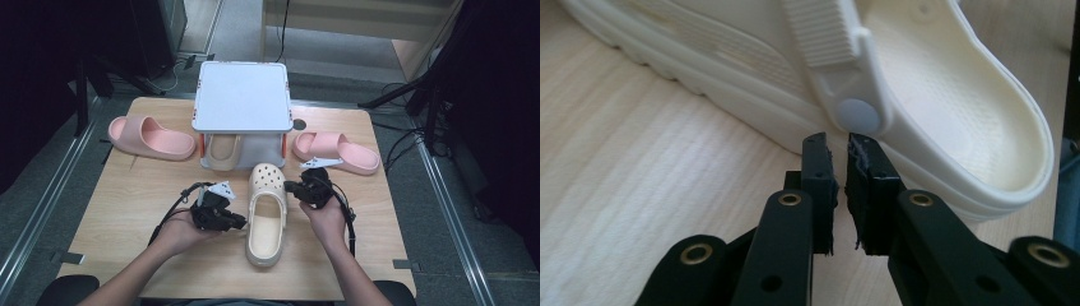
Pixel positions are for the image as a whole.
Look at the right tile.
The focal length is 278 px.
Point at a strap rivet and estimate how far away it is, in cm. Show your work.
Location: (858, 115)
Endpoints: (837, 115), (878, 115)
Size in the image = 878 - 837 = 41 px
Real size ~ 1.3 cm
Distance = focal length * real size / size in the image = 278 * 1.3 / 41 = 8.8 cm
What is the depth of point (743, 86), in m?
0.124
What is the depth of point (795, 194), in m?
0.076
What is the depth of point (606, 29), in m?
0.129
